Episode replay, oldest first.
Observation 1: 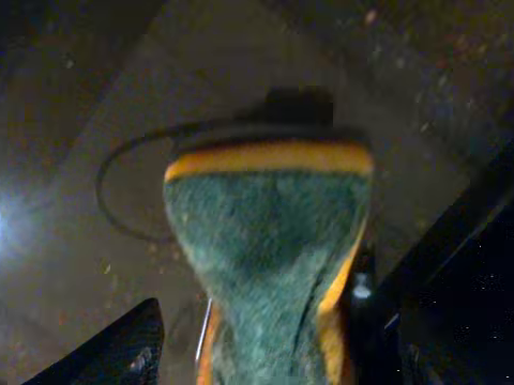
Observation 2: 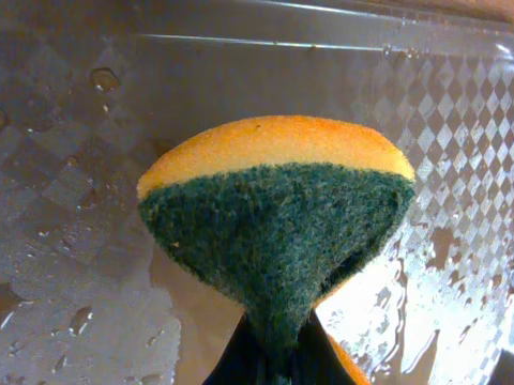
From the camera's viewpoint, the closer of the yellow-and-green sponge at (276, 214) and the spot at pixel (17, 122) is the yellow-and-green sponge at (276, 214).
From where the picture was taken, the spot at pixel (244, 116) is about 14.4 cm away.
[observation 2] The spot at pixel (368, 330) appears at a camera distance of 19.9 cm.
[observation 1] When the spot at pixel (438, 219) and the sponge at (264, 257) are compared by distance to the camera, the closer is the sponge at (264, 257).
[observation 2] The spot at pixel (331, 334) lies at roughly 18.5 cm from the camera.
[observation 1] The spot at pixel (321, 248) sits 8.4 cm from the camera.
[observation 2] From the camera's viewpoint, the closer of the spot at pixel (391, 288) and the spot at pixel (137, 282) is the spot at pixel (137, 282).
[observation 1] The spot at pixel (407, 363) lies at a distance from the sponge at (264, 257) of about 4.7 cm.
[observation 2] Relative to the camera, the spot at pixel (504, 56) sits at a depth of 22.4 cm.
